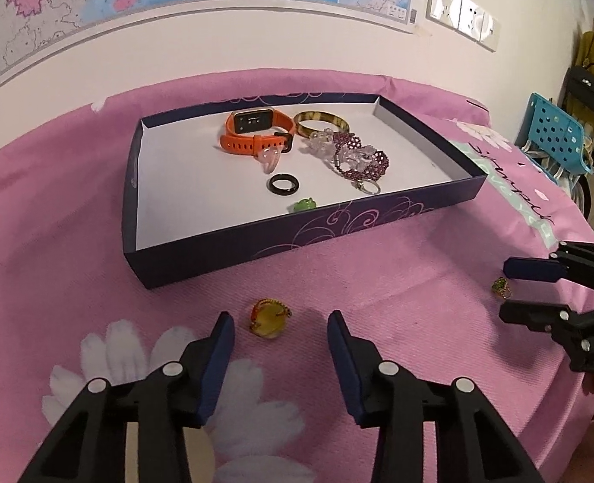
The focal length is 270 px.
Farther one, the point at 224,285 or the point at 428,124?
The point at 428,124
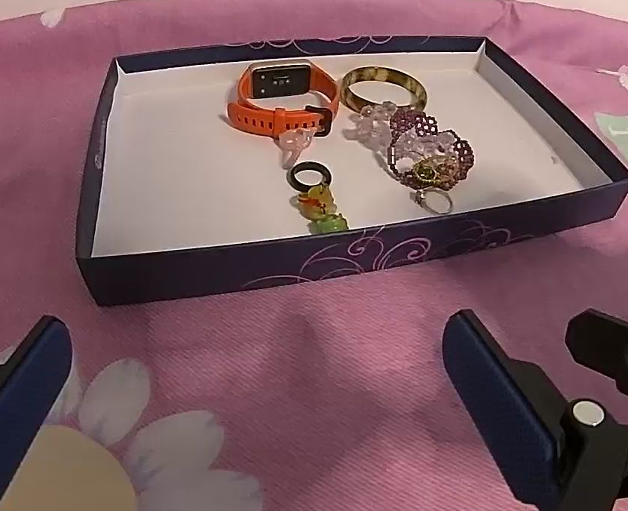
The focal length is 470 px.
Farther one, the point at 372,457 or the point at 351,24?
The point at 351,24
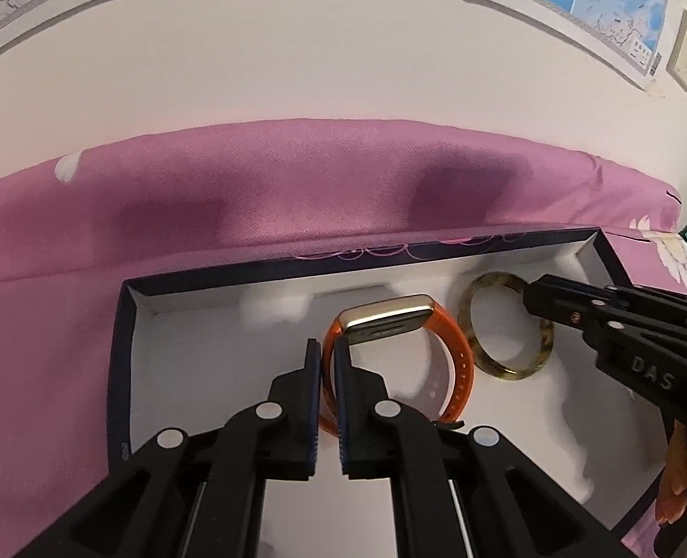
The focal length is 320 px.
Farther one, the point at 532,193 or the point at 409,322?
The point at 532,193
